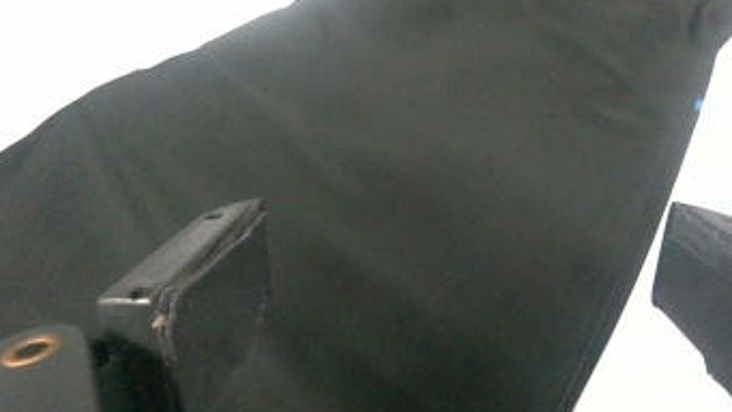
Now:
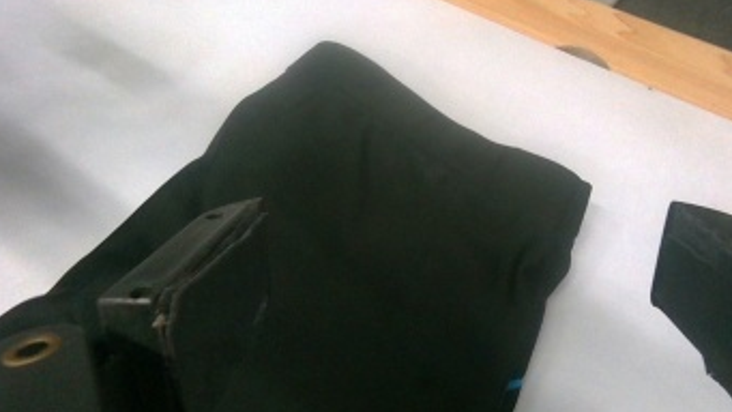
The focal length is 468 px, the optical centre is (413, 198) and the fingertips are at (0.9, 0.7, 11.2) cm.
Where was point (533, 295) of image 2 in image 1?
[710, 42]
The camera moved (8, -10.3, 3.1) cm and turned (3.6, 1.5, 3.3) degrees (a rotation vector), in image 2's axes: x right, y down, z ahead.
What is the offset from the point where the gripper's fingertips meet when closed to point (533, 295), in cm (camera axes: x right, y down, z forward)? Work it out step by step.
In image 1: (710, 42)
Lens distortion: small
Corrected for the turn = (710, 42) rotated by (-3.6, -1.5, -3.3) degrees = (679, 60)
Shift in y = 60 - 295 = -235 px
Pixels from centre = 60 - 198 = -138 px
Depth = (focal length × move down - pixels from centre × move ahead) / shift = (468 × (-10.3) - (-138) × 3.1) / (-235) = (-4820.4 - (-427.8)) / (-235) = -4392.6 / (-235) = 18.7 cm
Right of the camera = (x - centre x) × depth / focal length = (533 - 413) × 18.7 / 468 = 4.8 cm
Down from the camera = (y - centre y) × depth / focal length = (295 - 198) × 18.7 / 468 = 3.9 cm
From the fingertips = (right, down, depth) - fingertips = (4.8, 3.9, 18.7) - (0.9, 0.7, 11.2) = (3.9, 3.2, 7.5) cm
Is that point where the fingertips would close? no
